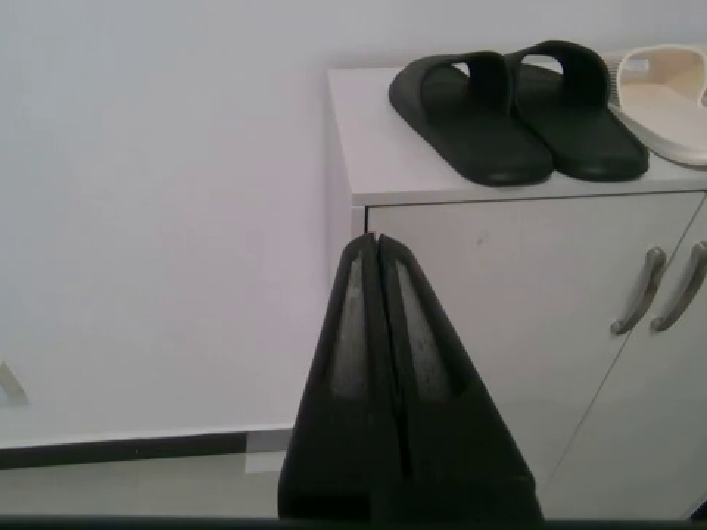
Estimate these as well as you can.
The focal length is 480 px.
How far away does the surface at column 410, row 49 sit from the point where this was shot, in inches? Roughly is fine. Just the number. 16
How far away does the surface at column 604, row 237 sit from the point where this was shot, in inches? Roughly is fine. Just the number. 11
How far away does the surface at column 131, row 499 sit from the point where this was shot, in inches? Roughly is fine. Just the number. 26
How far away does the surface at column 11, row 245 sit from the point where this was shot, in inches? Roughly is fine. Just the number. 18
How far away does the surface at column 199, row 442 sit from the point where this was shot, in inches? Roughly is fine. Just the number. 27
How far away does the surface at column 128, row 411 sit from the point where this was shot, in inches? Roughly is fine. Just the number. 25
